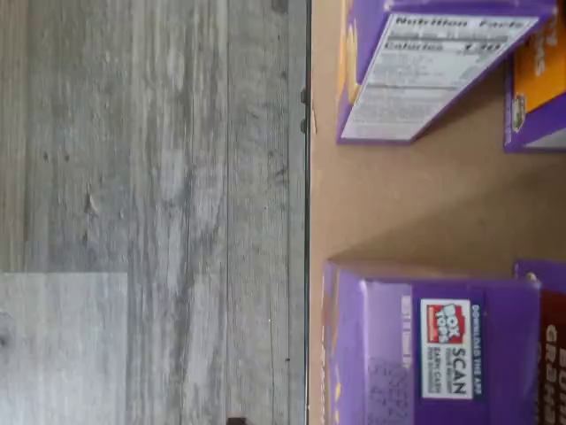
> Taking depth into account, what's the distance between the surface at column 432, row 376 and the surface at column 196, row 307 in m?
0.295 meters
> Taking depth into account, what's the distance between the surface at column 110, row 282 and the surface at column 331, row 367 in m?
0.243 meters
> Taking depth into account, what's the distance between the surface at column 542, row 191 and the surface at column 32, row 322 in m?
0.376 meters
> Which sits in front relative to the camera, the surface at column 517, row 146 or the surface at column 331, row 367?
The surface at column 331, row 367
